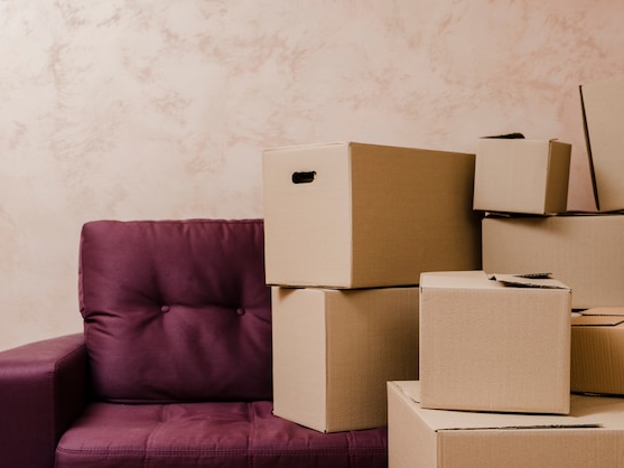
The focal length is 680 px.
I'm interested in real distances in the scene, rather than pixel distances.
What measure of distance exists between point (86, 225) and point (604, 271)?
1285 mm

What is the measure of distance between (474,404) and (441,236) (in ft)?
1.76

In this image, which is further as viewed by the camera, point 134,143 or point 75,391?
point 134,143

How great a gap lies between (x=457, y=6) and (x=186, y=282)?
3.79 ft

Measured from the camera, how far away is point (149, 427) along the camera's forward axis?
1466 millimetres

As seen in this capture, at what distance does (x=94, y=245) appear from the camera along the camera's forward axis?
1771 millimetres

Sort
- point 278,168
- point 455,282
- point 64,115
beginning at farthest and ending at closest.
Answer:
point 64,115 > point 278,168 > point 455,282

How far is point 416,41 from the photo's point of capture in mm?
2055

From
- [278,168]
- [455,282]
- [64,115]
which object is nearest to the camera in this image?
[455,282]

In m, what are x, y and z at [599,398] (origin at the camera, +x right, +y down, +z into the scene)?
(0.51, 0.29, 1.21)

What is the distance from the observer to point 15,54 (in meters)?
2.04

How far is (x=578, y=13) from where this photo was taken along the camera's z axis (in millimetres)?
2055

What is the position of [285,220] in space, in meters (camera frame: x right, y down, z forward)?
(-0.06, -0.03, 1.50)

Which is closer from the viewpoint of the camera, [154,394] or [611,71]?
[154,394]

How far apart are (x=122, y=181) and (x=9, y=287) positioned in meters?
0.47

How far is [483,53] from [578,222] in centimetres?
76

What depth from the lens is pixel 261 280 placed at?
70.4 inches

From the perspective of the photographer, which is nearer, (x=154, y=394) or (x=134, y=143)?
(x=154, y=394)

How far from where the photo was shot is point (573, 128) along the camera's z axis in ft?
6.76

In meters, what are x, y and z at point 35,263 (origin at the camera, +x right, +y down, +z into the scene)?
(-0.84, 0.09, 2.05)

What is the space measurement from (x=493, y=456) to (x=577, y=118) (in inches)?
52.8

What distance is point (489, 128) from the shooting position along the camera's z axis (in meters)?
2.06

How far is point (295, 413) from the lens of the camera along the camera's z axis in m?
1.51
